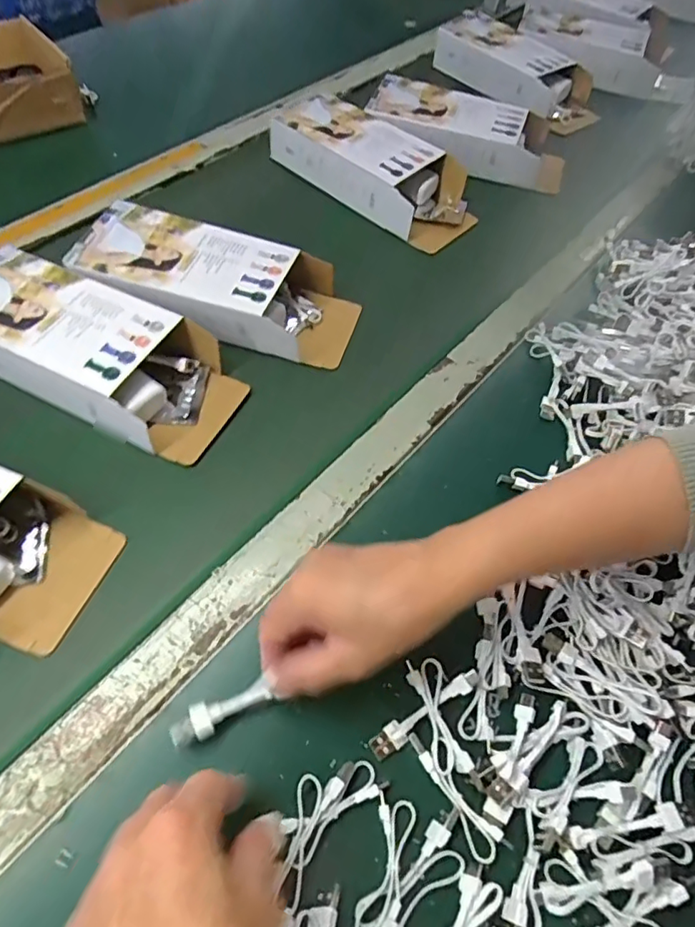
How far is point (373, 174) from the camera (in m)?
0.62
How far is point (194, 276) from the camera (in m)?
0.49
